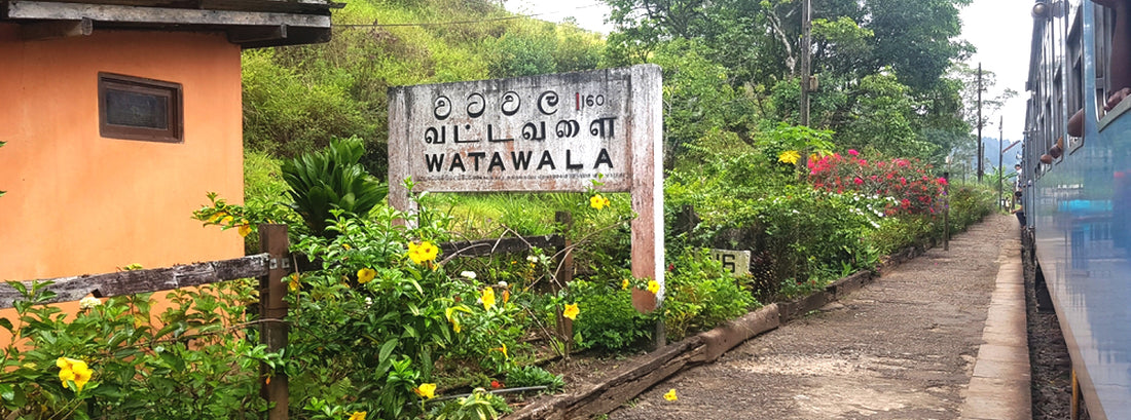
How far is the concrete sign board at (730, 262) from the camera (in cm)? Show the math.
Endpoints: (710, 253), (750, 255)
Real span ≈ 40.4 cm
Apparent span = √((750 - 710)² + (255 - 253)²) = 40 px
Focal length ≈ 850 px
Depth = focal length · real span / apparent span = 850 · 40.4 / 40 = 858.5 cm
